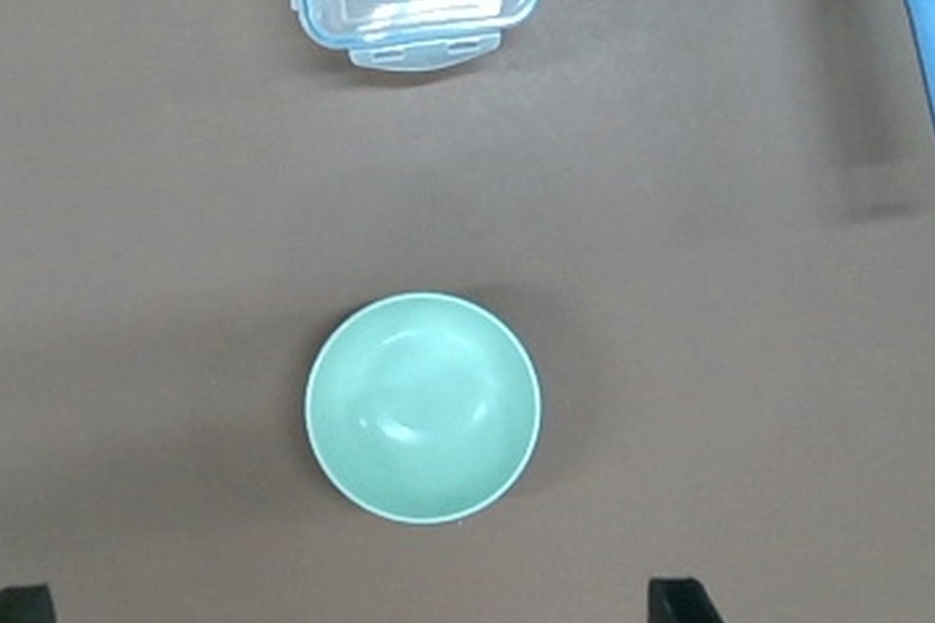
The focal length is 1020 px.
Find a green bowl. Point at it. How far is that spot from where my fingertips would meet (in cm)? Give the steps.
Where the fingertips would meet: pixel (353, 600), depth ≈ 16.4 cm
Green bowl: pixel (422, 409), depth ≈ 62.9 cm
Forward = object depth - fingertip depth = 62.9 - 16.4 = 46.5 cm
Right of the fingertips ≈ 1.2 cm
Down from the fingertips ≈ 5.0 cm
Distance = √(forward² + right² + down²) = √(46.5² + 1.2² + 5.0²) = 46.8 cm
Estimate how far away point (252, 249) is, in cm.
62.7
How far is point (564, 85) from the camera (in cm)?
62.2
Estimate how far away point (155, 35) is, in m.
0.62
